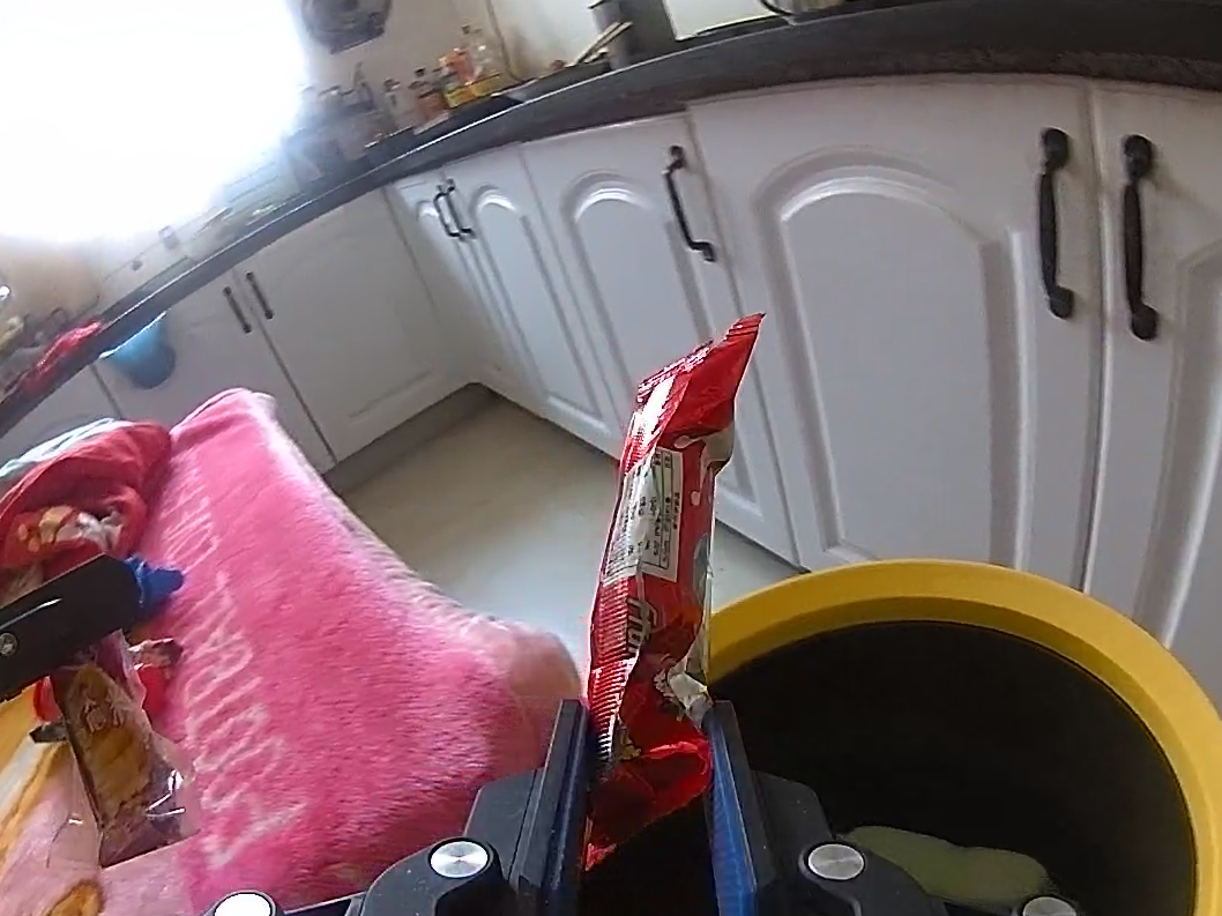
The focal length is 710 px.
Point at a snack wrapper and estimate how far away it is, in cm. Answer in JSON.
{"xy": [648, 697], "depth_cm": 11.8}
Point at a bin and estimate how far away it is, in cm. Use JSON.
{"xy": [955, 701], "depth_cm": 30.3}
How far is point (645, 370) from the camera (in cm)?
97.9
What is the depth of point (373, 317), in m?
1.615
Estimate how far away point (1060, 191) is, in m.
0.338
